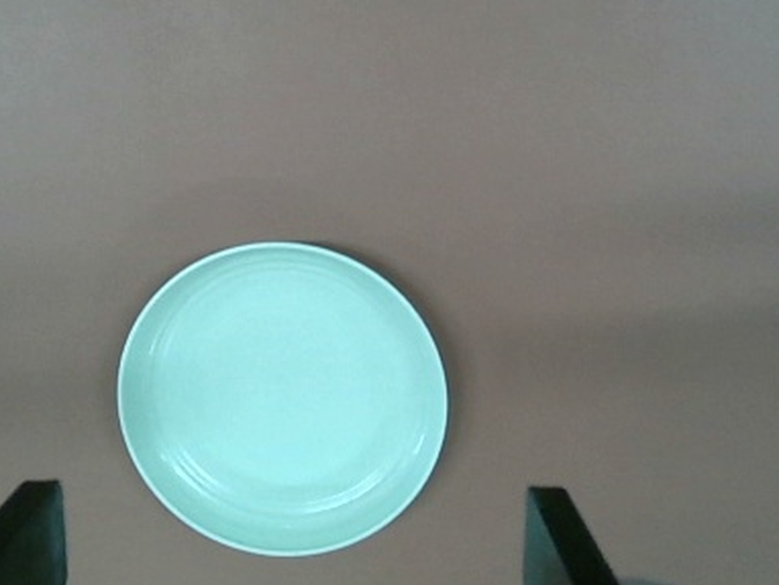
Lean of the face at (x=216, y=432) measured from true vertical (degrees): 89
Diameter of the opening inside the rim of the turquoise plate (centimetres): 19
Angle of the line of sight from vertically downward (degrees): 15
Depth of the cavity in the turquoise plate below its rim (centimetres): 2
